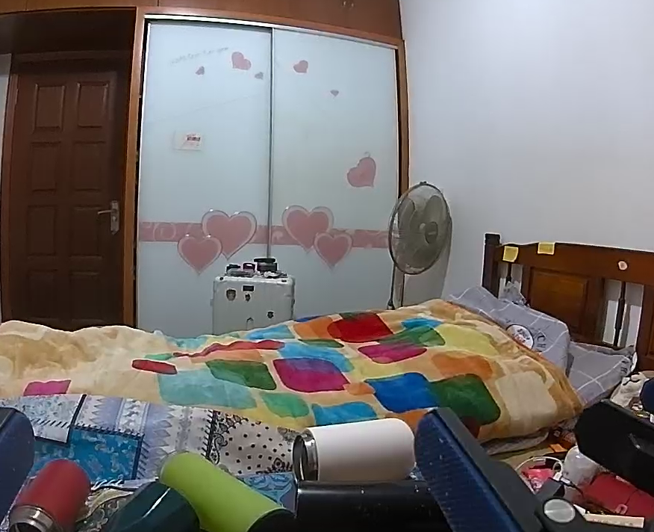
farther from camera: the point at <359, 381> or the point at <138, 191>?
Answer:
the point at <138, 191>
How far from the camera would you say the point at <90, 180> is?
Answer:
8.5 ft
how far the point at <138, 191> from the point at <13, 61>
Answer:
4.8 ft
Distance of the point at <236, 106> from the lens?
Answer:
7.6 ft
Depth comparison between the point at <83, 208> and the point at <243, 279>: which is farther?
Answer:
the point at <83, 208>
